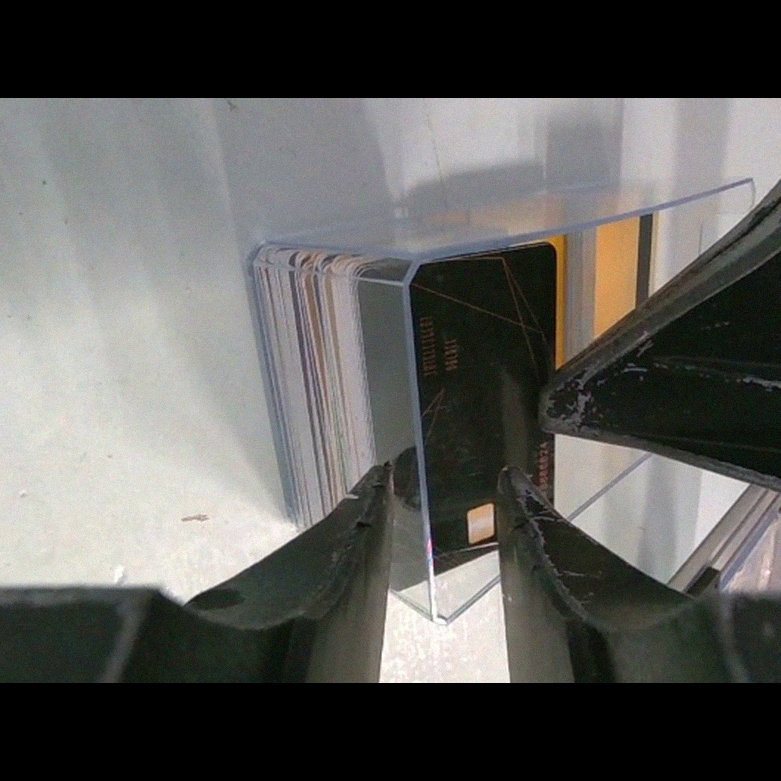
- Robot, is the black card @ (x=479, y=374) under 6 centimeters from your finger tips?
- Yes
